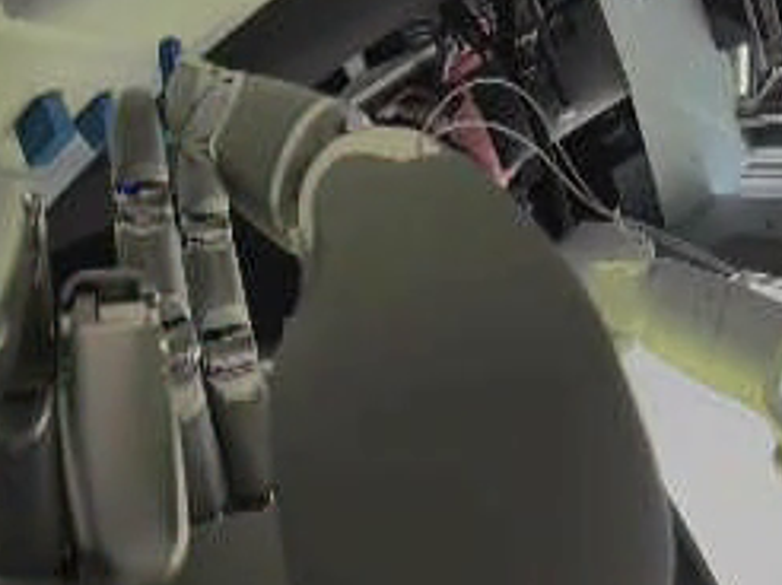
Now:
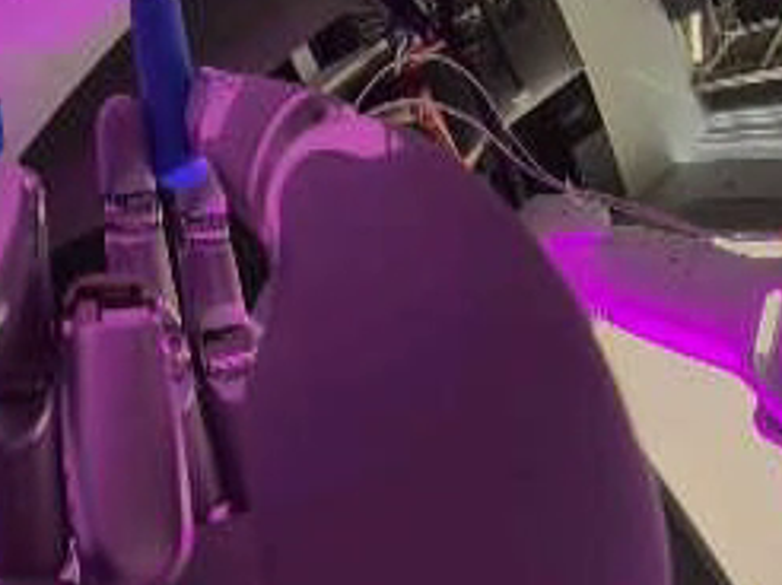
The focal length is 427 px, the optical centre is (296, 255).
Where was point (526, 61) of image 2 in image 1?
[573, 80]
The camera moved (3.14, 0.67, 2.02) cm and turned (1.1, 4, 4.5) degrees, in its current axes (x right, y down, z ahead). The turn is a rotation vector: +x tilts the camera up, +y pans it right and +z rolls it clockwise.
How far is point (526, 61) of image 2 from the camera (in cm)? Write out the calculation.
Same point in image 1: (573, 80)
Lens distortion: too large to triangulate
Depth by eye ~ 119.4 cm
